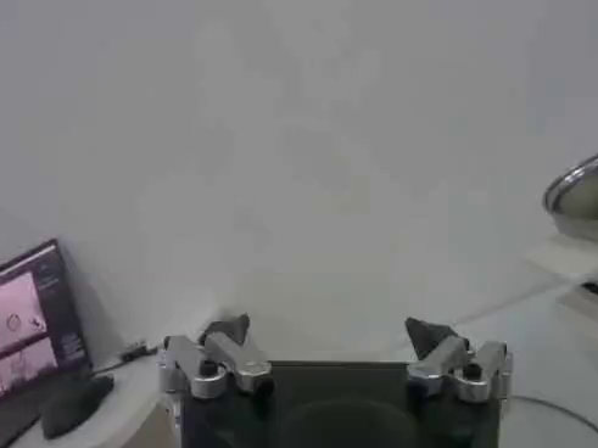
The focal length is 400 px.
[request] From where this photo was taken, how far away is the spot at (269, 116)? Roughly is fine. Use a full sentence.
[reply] In camera coordinates, the spot at (269, 116) has a depth of 27 in.
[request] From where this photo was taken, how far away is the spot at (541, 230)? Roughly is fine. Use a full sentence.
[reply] In camera coordinates, the spot at (541, 230) has a depth of 26 in.
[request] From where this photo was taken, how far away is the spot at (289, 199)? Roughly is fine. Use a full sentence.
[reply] In camera coordinates, the spot at (289, 199) has a depth of 28 in.
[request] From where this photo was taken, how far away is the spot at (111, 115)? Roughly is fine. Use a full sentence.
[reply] In camera coordinates, the spot at (111, 115) has a depth of 29 in.
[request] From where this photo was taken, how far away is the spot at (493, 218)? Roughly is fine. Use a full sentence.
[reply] In camera coordinates, the spot at (493, 218) has a depth of 26 in.
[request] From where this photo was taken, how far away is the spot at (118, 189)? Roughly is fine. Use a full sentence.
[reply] In camera coordinates, the spot at (118, 189) has a depth of 30 in.
